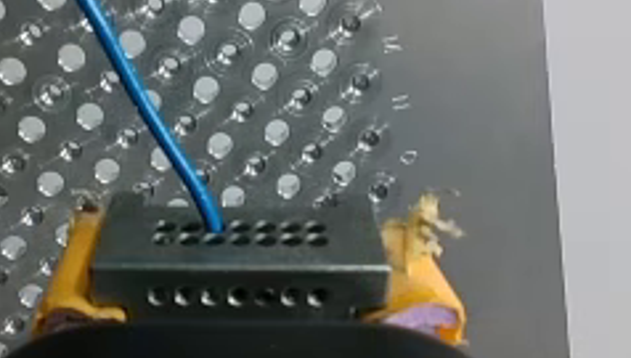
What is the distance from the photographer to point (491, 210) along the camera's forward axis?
293 mm

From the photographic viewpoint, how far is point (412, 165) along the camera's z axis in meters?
0.283

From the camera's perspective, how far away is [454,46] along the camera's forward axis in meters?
0.270

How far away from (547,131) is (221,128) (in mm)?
113

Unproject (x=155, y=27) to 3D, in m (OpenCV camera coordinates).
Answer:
(-0.052, -0.049, 0.254)

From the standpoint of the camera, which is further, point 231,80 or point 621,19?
point 621,19

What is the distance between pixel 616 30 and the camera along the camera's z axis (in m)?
0.687

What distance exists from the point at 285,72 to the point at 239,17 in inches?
0.94

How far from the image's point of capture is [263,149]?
274 mm

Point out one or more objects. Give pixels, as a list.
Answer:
- blue cable (115, 54)

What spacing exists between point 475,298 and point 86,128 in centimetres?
15.7

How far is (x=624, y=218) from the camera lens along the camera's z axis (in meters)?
0.756

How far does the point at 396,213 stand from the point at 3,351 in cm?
15.5

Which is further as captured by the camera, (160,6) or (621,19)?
(621,19)

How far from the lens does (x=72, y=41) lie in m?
0.251

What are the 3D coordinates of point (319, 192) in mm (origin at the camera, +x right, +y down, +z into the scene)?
(1, 5, 282)

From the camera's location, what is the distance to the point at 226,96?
0.265m
